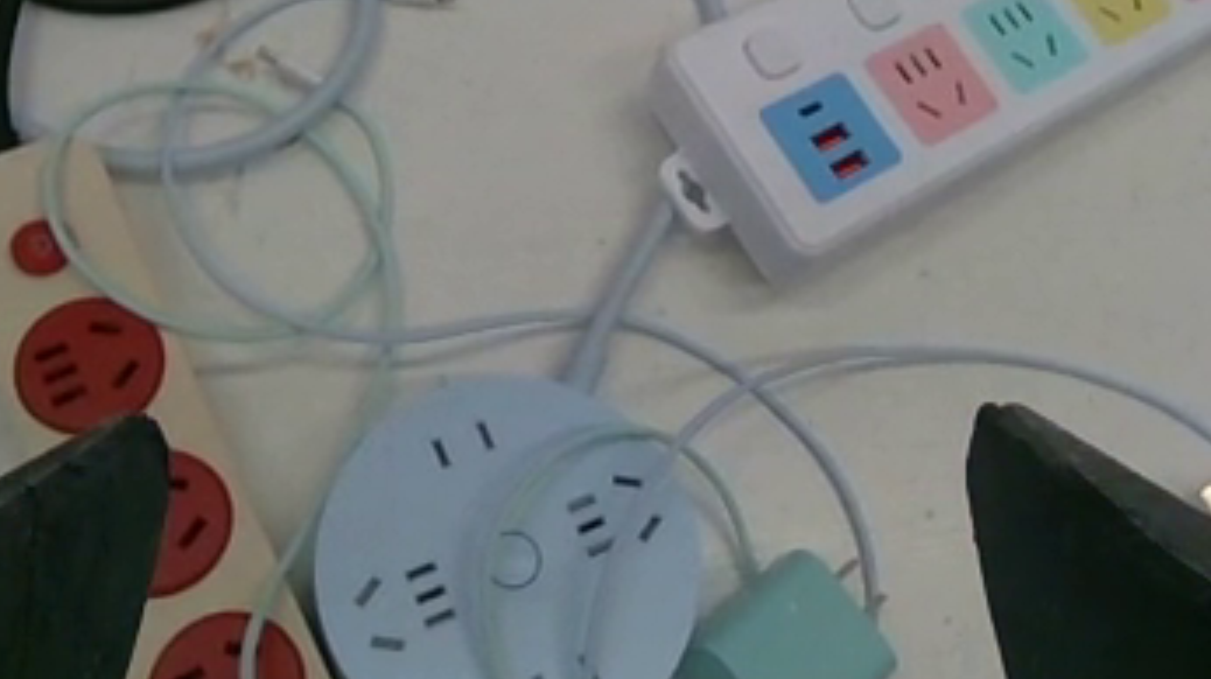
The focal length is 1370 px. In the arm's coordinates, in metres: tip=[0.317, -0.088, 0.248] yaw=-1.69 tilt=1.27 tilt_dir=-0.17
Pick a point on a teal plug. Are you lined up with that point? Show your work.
Teal plug: at (789, 649)
Spot straight below the gripper: (456, 646)
Gap right in the image ≈ 0.085 m
Gap up in the image ≈ 0.001 m
Image right, in the arm's axes = (cos(yaw), sin(yaw)) = (cos(-1.69), sin(-1.69)) = (-0.119, -0.993)
Image up, in the arm's axes = (-sin(yaw), cos(yaw)) = (0.993, -0.119)
Move = gap right * image right + gap up * image up = 0.085 * (-0.119, -0.993) + 0.001 * (0.993, -0.119) = (-0.009, -0.085) m
Target = tip + move = (0.317, -0.088) + (-0.009, -0.085) = (0.308, -0.173) m
Length of the move = sqrt((-0.009)^2 + (-0.085)^2) = 0.085 m
Lined up (within 0.02 m)? 0.085 >= 0.02, so no
